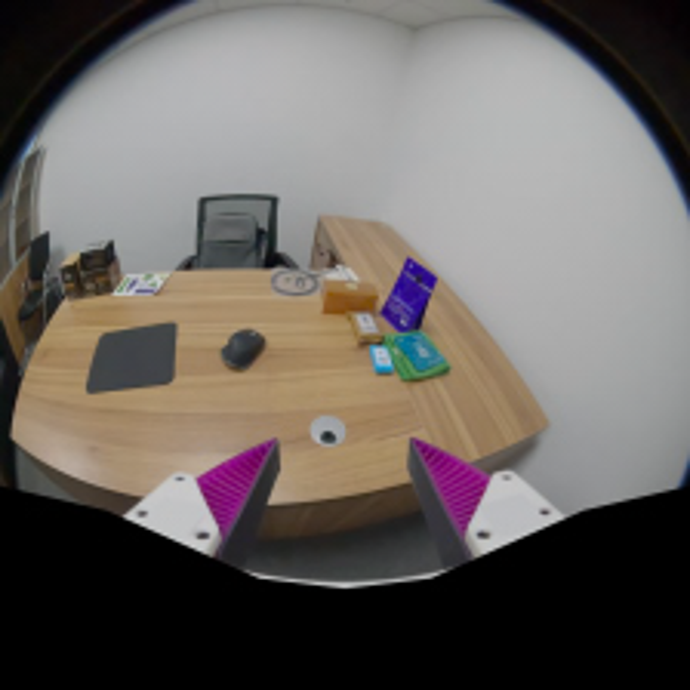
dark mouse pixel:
(241, 346)
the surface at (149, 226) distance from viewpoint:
58.0 inches
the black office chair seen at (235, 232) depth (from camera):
43.7 inches
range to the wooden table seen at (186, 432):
16.3 inches
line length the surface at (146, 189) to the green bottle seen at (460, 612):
green bottle not visible
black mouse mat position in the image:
(137, 361)
